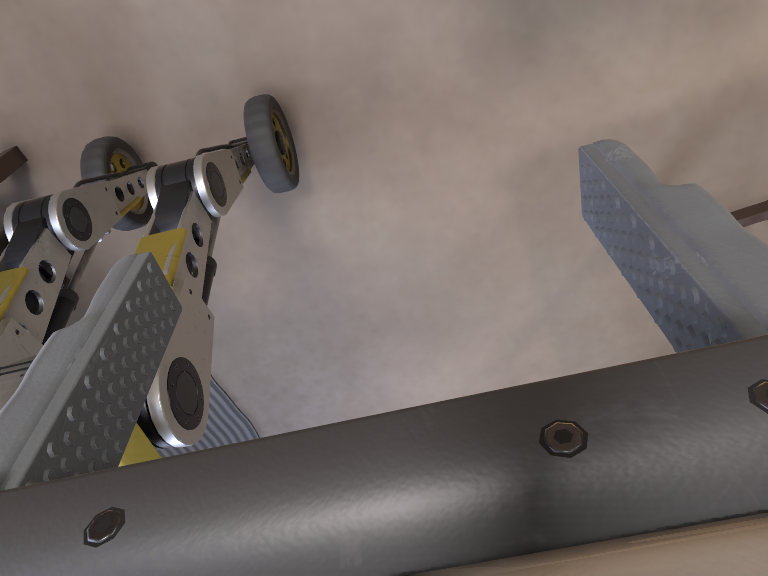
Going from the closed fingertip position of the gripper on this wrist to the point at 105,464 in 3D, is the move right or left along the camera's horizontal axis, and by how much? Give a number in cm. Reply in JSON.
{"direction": "left", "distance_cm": 5.0}

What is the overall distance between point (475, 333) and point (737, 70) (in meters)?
0.920

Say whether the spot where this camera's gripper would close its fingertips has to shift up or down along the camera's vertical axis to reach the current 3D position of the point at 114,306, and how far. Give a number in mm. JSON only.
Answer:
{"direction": "down", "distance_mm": 19}

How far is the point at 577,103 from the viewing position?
1346mm

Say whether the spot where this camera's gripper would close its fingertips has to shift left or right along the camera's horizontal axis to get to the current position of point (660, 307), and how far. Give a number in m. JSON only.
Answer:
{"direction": "right", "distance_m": 0.057}

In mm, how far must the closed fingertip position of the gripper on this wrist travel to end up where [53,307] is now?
855

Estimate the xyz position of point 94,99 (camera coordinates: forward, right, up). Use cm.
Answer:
(129.5, -64.7, 42.1)

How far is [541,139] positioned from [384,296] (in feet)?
1.931

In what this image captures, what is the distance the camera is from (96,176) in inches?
44.60

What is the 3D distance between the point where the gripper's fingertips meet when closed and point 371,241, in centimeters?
138.6

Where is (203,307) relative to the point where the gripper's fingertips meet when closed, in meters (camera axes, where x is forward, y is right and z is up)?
(0.596, -0.228, -0.040)

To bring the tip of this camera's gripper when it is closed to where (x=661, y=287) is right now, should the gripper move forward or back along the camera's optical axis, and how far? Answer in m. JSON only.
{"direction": "back", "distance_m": 0.046}

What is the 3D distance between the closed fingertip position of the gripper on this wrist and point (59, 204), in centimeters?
90.3

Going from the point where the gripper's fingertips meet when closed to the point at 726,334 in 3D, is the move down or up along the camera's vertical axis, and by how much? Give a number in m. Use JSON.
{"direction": "down", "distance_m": 0.021}

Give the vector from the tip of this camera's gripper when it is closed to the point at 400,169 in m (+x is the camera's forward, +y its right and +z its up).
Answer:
(1.269, 0.045, 0.276)

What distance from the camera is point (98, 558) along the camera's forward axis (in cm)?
6.1

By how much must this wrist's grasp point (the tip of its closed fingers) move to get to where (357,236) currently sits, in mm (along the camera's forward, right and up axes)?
(1371, -65, 121)

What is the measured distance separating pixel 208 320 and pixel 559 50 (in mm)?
985

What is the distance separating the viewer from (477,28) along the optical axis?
1.244m

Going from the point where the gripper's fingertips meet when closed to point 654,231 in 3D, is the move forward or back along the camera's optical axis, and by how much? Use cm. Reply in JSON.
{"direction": "back", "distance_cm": 4.7}
